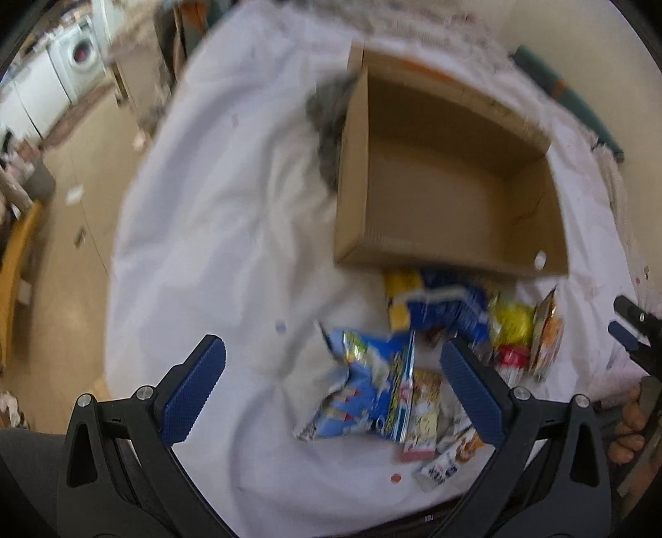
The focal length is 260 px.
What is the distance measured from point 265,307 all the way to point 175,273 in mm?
100

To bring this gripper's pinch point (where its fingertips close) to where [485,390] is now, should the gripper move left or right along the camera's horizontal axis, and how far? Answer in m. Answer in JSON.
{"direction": "right", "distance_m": 0.051}

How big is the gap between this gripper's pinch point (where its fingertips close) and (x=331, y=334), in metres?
0.050

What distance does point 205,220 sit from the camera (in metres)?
0.250

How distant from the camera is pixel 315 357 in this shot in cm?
21.9

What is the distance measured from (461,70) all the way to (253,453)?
3.214 feet

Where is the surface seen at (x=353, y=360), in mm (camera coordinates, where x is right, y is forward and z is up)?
(15, 167, -66)

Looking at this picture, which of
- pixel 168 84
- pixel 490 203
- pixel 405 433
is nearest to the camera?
pixel 405 433

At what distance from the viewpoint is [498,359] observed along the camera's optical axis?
0.714 ft

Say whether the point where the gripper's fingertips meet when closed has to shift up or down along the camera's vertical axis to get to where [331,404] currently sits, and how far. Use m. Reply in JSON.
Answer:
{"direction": "down", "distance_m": 0.062}

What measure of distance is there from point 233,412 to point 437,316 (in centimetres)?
20.4

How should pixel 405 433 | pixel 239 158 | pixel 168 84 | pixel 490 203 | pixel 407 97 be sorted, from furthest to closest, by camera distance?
pixel 168 84, pixel 490 203, pixel 239 158, pixel 407 97, pixel 405 433

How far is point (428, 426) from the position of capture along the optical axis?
0.193 m

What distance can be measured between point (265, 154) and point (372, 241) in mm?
204

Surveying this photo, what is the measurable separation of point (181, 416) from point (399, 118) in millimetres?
321

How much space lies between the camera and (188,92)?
0.253 meters

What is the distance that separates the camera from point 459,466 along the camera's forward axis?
172 millimetres

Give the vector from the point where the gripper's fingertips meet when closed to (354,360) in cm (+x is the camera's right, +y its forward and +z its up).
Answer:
(1.6, 3.7, -3.1)

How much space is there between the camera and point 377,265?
229 mm

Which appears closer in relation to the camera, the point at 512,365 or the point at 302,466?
the point at 302,466

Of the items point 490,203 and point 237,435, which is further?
point 490,203

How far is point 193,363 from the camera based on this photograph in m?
0.079

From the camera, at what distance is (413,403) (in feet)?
0.675

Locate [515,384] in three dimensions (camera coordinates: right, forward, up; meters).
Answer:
(0.201, 0.204, -0.130)

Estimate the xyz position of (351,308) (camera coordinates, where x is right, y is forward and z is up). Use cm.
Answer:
(1.8, 24.2, -4.1)

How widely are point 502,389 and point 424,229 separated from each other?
24.1cm

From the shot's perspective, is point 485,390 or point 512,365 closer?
point 485,390
